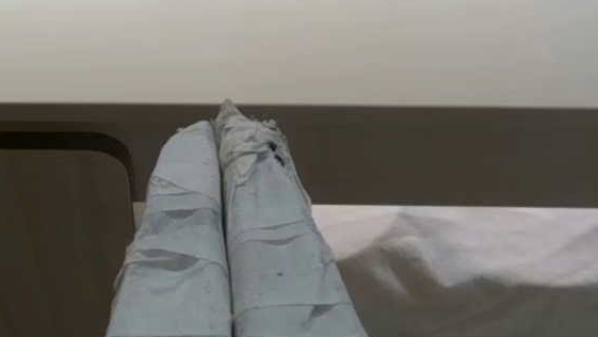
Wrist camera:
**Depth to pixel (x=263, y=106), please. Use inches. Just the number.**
15.6

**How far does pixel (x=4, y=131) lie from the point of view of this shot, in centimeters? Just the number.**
40.3

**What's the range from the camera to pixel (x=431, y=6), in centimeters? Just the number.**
48.4

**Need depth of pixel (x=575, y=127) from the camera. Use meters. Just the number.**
0.432

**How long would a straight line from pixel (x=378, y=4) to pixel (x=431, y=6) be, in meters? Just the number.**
0.034

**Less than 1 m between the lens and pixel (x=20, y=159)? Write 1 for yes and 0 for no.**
1

